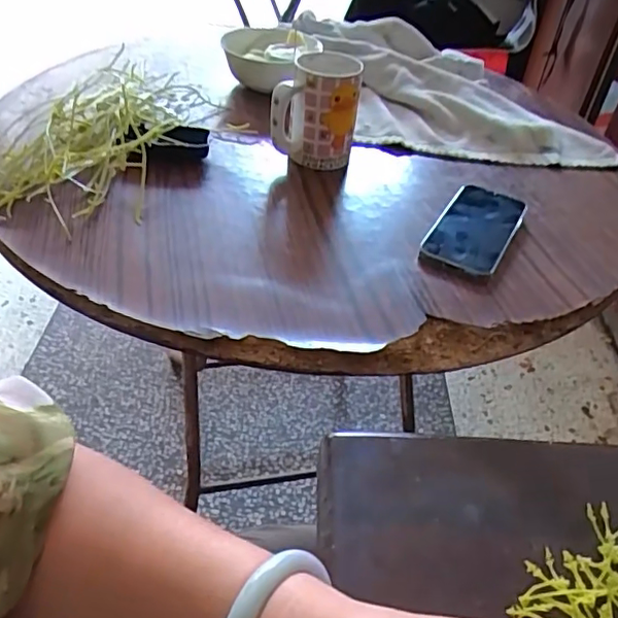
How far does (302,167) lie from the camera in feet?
2.46

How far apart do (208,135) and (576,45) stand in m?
1.80

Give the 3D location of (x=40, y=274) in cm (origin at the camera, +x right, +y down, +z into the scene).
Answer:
(-25.1, -3.2, 54.8)

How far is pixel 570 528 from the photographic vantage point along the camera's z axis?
1.138 ft

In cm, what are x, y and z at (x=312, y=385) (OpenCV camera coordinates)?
(0.9, 19.2, 146.7)

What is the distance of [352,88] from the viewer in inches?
27.54

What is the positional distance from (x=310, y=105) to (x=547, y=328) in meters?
0.38

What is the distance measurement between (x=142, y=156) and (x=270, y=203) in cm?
15.5

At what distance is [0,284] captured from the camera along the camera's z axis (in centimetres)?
167.9

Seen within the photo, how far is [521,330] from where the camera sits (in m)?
0.55

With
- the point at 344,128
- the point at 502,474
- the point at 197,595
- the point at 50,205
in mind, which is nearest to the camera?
the point at 197,595

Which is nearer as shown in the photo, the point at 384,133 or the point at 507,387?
the point at 384,133

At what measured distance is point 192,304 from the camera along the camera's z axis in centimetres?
53.2

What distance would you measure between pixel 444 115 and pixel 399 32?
29.9 cm

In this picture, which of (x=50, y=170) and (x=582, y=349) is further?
(x=582, y=349)

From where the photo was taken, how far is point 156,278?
56.3 cm

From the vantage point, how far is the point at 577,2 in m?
2.03

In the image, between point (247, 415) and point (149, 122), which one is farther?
point (247, 415)

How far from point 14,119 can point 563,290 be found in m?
0.72

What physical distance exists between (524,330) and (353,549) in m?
0.31

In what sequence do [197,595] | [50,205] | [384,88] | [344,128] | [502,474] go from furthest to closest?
1. [384,88]
2. [344,128]
3. [50,205]
4. [502,474]
5. [197,595]

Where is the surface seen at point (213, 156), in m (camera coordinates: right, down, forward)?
(-0.123, -0.197, 0.753)

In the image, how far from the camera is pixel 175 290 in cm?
54.8
